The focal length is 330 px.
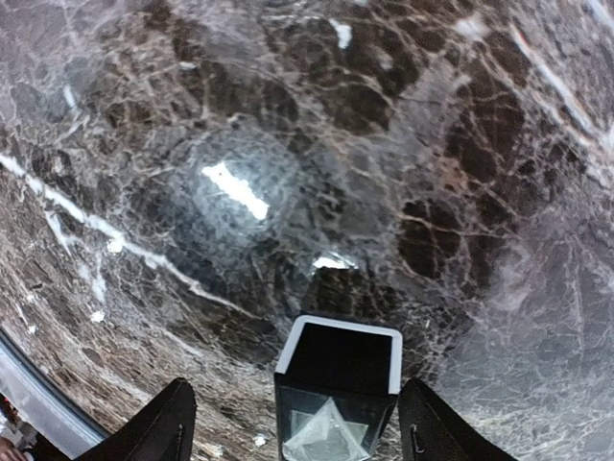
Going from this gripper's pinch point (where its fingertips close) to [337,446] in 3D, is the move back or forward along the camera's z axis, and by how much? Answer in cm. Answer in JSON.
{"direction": "back", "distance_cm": 2.0}

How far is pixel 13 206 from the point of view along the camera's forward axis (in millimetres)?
112

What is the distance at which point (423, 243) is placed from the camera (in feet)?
0.233

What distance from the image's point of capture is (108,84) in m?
0.073

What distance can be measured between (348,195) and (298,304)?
3.5cm

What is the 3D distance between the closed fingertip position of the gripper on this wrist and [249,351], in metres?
0.023

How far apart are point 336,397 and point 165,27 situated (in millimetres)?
93

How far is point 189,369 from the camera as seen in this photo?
12.0 cm

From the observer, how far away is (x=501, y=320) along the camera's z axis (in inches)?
2.91

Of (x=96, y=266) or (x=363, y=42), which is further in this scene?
(x=96, y=266)

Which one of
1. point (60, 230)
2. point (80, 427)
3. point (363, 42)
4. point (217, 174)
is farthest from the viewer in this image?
point (80, 427)

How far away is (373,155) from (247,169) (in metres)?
0.029

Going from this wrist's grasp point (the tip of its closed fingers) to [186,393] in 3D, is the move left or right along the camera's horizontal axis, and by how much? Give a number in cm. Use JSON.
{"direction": "left", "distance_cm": 3.5}

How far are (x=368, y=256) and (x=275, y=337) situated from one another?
41 millimetres

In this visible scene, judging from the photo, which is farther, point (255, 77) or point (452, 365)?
point (452, 365)

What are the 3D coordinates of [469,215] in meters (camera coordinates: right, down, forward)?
(0.037, -0.003, 0.065)

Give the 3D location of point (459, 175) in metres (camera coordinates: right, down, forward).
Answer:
(0.033, -0.012, 0.062)

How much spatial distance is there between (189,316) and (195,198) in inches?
1.75

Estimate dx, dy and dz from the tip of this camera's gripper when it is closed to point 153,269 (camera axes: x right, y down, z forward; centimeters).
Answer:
(-4.7, -4.0, 0.5)

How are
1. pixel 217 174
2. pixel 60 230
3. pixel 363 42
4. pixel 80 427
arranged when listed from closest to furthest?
pixel 363 42 < pixel 217 174 < pixel 60 230 < pixel 80 427

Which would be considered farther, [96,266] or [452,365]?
[96,266]

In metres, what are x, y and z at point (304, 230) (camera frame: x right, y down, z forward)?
(0.002, 0.000, 0.078)

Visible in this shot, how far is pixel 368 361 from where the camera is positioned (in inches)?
2.86

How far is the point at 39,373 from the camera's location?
21.8 centimetres

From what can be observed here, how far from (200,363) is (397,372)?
7.8 centimetres

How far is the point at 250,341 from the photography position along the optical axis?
0.332 feet

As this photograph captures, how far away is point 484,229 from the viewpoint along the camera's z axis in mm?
65
